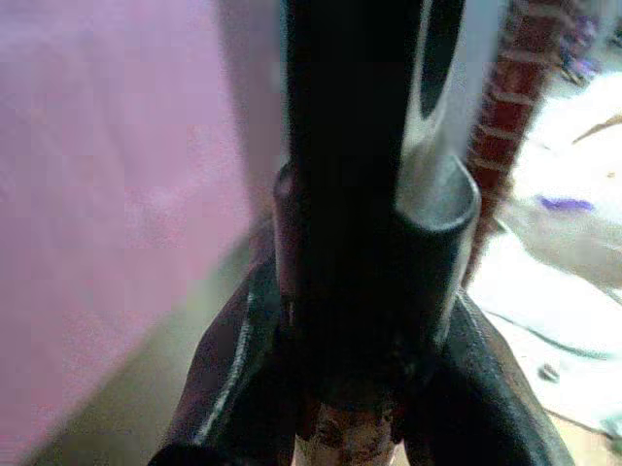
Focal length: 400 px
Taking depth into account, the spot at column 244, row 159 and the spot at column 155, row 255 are 18.0 cm apart.
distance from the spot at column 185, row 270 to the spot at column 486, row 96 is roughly 44.7 cm
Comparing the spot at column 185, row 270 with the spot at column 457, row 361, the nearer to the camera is the spot at column 457, row 361.
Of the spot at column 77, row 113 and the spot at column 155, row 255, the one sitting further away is the spot at column 155, row 255.
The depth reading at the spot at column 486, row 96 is 52.5 cm.
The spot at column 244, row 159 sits 52.7 cm from the camera.
